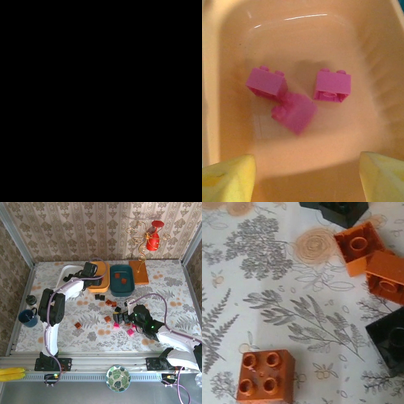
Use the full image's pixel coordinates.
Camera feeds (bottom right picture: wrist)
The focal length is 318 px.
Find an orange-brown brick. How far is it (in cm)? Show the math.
Location: (265, 376)
Endpoints: (239, 378), (294, 378)
Size in the image = 294 - 239 = 55 px
Actual size ≈ 3.6 cm
Distance from the camera = focal length · actual size / size in the image = 318 · 3.6 / 55 = 20.8 cm
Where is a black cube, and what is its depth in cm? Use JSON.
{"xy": [400, 340], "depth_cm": 19.5}
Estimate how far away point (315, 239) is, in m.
0.284
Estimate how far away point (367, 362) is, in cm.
21.2
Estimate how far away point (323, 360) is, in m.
0.219
